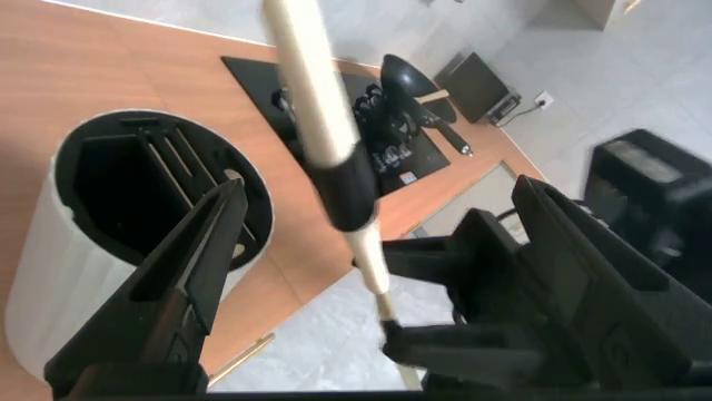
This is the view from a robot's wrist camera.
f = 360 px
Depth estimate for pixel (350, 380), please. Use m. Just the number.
1.548
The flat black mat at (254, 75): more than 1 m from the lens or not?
No.
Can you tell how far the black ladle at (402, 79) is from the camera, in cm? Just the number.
97.8
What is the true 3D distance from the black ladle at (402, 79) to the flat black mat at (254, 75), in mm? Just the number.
391
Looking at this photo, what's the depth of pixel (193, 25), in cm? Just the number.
77.6
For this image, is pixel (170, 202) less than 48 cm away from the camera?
Yes.
